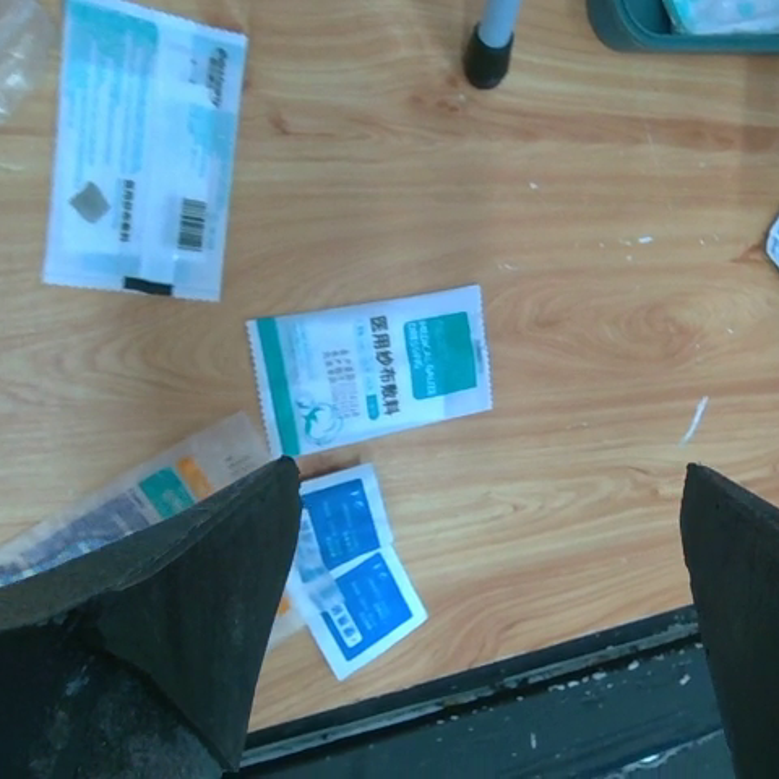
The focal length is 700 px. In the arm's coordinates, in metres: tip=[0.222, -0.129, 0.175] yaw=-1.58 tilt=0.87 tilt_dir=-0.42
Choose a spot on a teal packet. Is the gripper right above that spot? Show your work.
Teal packet: at (372, 369)
Spot straight below the gripper: (318, 395)
Gap right in the picture ≈ 0.023 m
Gap up in the picture ≈ 0.011 m
Picture right, in the arm's axes = (cos(yaw), sin(yaw)) = (cos(-1.58), sin(-1.58)) = (-0.009, -1.000)
Picture up, in the arm's axes = (-sin(yaw), cos(yaw)) = (1.000, -0.009)
Move = gap right · picture right + gap up · picture up = 0.023 · (-0.009, -1.000) + 0.011 · (1.000, -0.009) = (0.011, -0.023) m
New position = tip + move = (0.222, -0.129) + (0.011, -0.023) = (0.233, -0.152) m
Length of the move = √(0.011² + (-0.023)²) = 0.025 m
Lined up (within 0.02 m)? 0.025 ≥ 0.02, so no
